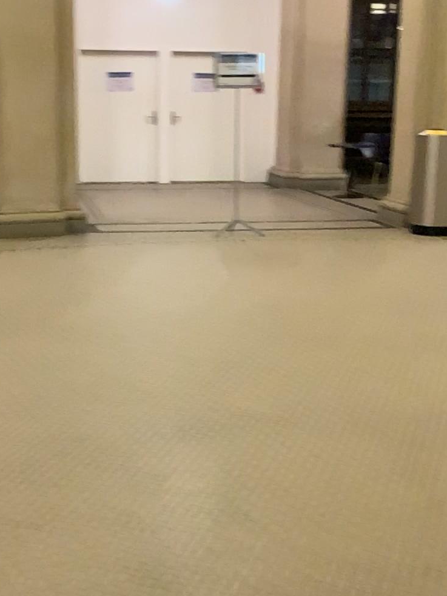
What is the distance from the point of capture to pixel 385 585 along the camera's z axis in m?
2.75

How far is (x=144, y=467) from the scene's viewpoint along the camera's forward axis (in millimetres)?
3556

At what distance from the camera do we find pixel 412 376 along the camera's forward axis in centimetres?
477

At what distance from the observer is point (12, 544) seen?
2904mm

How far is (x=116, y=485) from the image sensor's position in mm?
3380

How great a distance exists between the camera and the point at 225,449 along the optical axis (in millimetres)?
3758

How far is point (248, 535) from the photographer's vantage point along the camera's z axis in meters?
3.04
